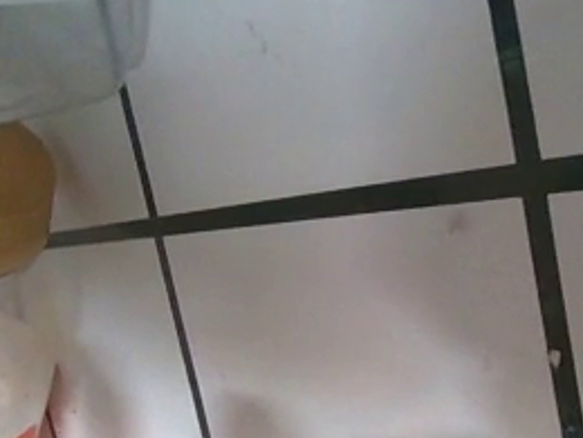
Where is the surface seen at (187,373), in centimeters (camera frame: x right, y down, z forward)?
(-2.1, 3.3, 18.8)

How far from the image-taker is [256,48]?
0.468ft

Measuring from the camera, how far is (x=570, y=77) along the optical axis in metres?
0.095

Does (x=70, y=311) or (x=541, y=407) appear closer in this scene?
(x=541, y=407)

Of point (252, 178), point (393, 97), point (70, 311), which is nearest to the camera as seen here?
point (393, 97)

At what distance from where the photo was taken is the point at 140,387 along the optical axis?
210 mm

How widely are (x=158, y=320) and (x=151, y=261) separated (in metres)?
0.013

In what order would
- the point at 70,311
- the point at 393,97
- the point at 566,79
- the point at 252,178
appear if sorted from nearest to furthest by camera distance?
the point at 566,79, the point at 393,97, the point at 252,178, the point at 70,311

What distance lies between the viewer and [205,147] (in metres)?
0.162

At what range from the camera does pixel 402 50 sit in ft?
0.380

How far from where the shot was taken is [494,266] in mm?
109

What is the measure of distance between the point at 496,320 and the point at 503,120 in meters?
0.026

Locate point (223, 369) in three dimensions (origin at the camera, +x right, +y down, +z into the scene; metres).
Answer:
(-0.013, 0.030, 0.175)

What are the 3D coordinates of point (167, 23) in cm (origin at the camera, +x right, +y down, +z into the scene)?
(-2.1, -3.4, 16.4)

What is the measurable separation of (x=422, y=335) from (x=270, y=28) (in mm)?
52

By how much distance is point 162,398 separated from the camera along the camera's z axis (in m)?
0.202

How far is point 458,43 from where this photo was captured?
0.352ft

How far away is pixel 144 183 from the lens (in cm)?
18.6

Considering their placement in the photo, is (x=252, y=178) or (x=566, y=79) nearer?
(x=566, y=79)

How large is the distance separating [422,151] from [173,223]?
74 millimetres

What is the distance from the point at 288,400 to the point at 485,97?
0.242ft

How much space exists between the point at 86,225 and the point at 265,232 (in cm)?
7.5

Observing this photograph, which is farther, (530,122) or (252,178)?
(252,178)
